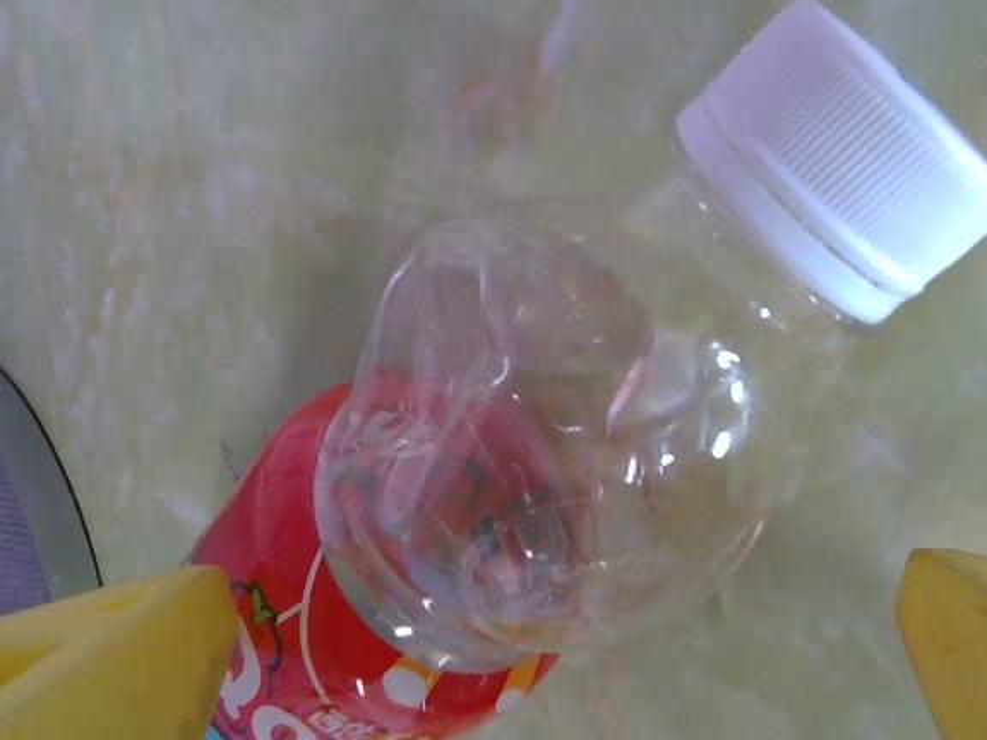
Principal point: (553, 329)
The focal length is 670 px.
What are the components, in millimetres, of the vector that starts at the fingertips and ends at the red label? Use camera axes x right, y down, z forward. Answer: [-39, 18, 12]
Work out the vector from the gripper's fingertips to the bottle, giving x, y, z in millimetres along the camera axes x right, y down, z forward. Answer: [22, -31, 21]
